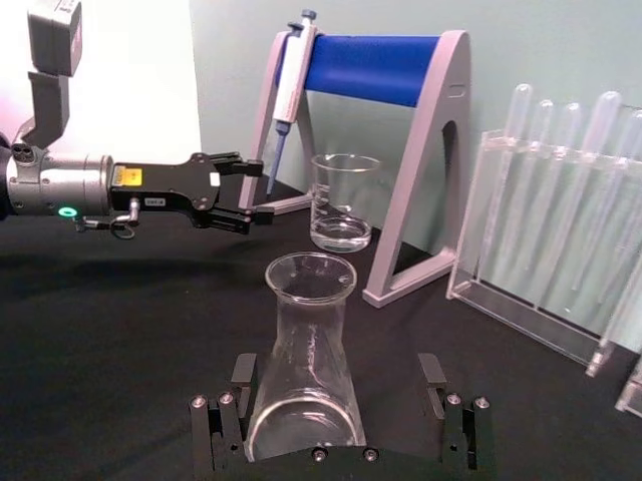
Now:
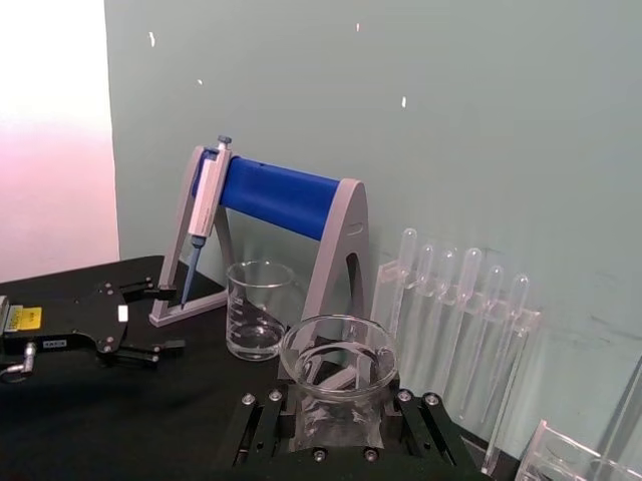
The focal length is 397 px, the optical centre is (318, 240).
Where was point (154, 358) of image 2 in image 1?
[246, 219]
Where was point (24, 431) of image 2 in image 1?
[135, 292]
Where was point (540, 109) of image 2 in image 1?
out of view
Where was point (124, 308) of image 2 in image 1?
[216, 174]
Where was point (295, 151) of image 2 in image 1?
[383, 29]
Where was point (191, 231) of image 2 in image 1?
[275, 117]
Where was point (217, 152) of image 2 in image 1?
[301, 28]
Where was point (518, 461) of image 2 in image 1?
[635, 356]
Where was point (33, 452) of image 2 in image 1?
[144, 307]
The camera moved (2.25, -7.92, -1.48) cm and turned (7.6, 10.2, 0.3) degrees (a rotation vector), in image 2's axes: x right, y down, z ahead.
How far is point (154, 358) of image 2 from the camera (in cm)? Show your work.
Same point in image 1: (246, 219)
Lens distortion: small
Without the rotation = (246, 219) rotated by (-7.6, -10.2, -0.3) degrees = (169, 273)
Parallax in y = 273 - 358 = -85 px
Pixels from centre = 273 - 240 = 33 px
Depth = (focal length × move down - pixels from centre × move ahead) / parallax = (397 × (-7.92) - 33 × (-1.48)) / (-85) = (-3144.24 - (-48.84)) / (-85) = -3095.4 / (-85) = 36.4 cm
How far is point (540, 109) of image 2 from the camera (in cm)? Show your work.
Same point in image 1: out of view, so can't triangulate
Estimated depth ≈ 35.7 cm
